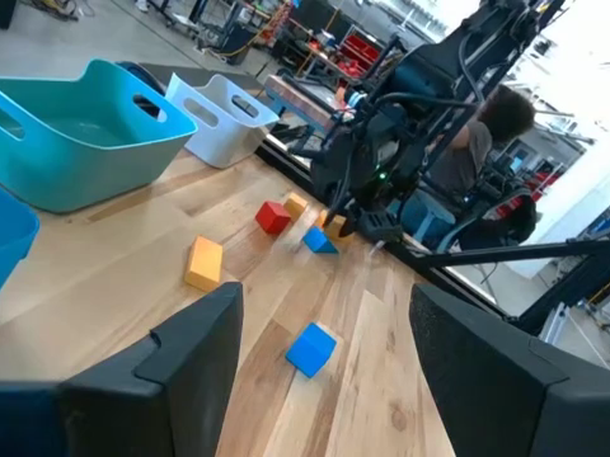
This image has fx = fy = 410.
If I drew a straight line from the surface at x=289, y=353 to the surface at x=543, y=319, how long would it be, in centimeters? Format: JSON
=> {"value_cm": 58.0}
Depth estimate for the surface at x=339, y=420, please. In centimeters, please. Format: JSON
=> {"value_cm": 34.0}
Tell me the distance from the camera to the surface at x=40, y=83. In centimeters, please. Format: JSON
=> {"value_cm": 39.6}
